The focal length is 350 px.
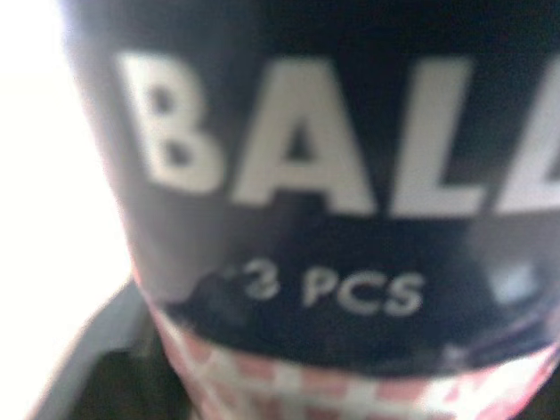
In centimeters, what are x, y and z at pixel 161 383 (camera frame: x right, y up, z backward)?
(-2.2, -3.2, -6.3)

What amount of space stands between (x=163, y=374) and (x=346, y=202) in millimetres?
46

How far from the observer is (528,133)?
0.045m

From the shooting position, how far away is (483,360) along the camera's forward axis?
2.39 inches

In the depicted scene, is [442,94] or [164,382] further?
[164,382]

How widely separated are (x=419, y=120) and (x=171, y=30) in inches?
1.33

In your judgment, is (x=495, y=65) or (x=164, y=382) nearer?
(x=495, y=65)

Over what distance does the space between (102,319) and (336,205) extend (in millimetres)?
47

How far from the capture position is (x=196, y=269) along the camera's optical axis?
0.061m

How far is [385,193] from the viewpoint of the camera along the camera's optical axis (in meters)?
0.049

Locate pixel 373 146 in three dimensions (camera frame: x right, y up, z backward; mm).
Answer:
(12, 8, -46)

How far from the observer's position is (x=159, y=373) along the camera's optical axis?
62mm

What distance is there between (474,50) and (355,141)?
1.7cm

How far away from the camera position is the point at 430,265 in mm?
53

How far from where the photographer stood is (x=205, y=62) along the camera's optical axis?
4.5 centimetres

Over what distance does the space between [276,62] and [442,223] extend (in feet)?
0.106

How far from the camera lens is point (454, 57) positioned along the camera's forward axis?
41 millimetres

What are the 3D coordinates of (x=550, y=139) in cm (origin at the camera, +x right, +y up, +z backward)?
(3.6, 0.9, -4.5)

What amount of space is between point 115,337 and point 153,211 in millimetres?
23

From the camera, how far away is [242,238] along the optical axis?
55 mm
